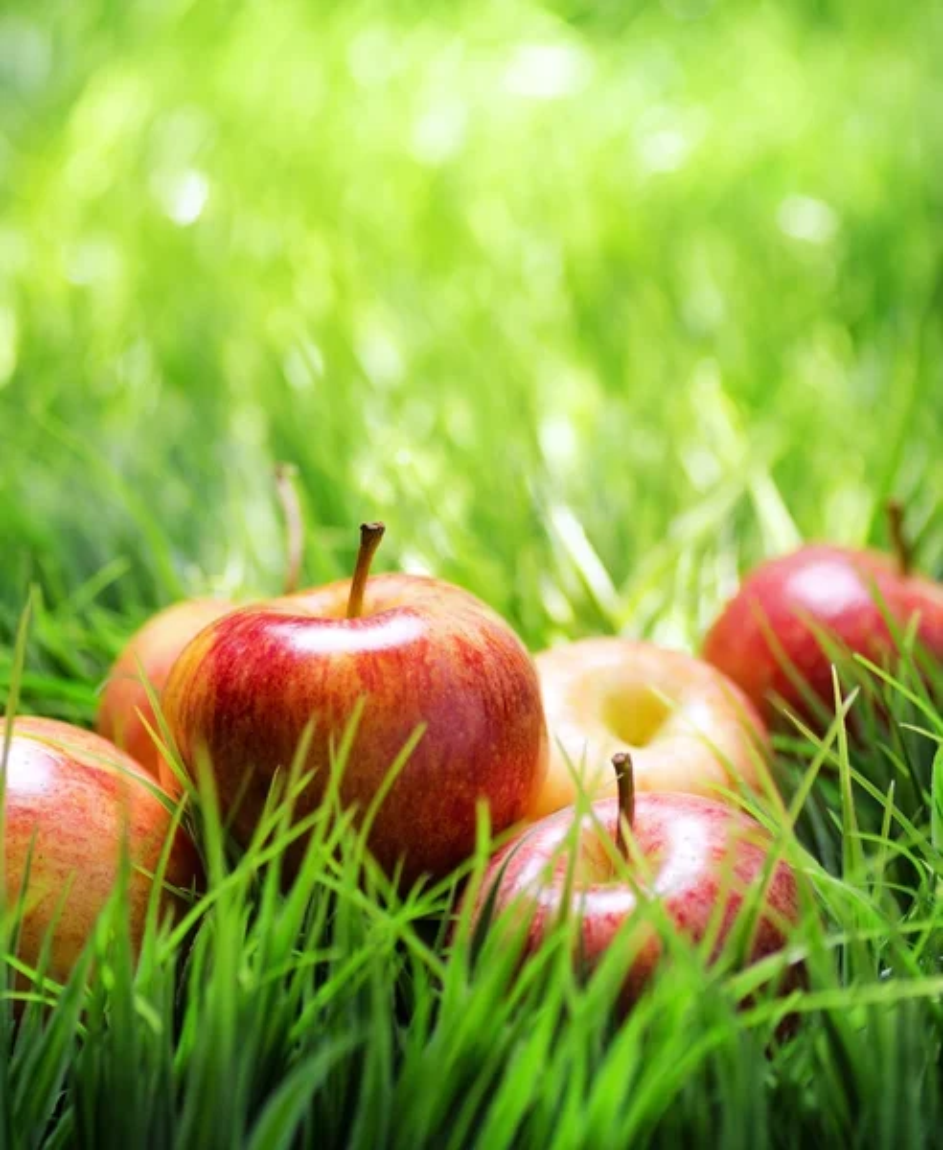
1. i need the depth for the brown apple stem @ (290, 524)
Roughly is fine. Use a full sentence.
The brown apple stem @ (290, 524) lies at roughly 578 mm from the camera.
2. Using depth, how far is the apple with yellow patch @ (644, 723) from the brown apple stem @ (290, 524)? Roughly is fine. Use a full sentence.
The 3D distance between the apple with yellow patch @ (644, 723) and the brown apple stem @ (290, 524) comes to 101 mm.
3. camera to the apple with yellow patch @ (644, 723) distance pls
Roughly is fine. Use a full sentence.
The apple with yellow patch @ (644, 723) lies at roughly 550 mm from the camera.
